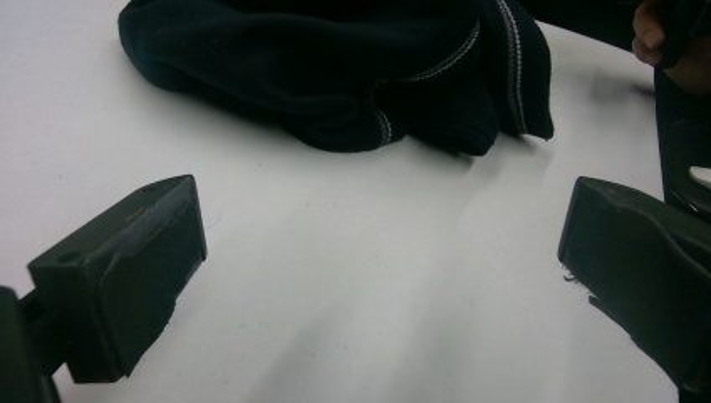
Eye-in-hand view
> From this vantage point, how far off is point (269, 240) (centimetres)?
Approximately 16.2 centimetres.
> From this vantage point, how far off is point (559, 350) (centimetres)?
Approximately 14.3 centimetres.
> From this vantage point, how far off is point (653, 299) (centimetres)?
Approximately 6.6 centimetres.
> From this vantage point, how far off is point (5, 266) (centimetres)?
Approximately 13.3 centimetres.
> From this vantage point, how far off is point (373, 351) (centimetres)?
Approximately 13.1 centimetres.
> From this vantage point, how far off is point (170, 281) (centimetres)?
Approximately 7.8 centimetres.
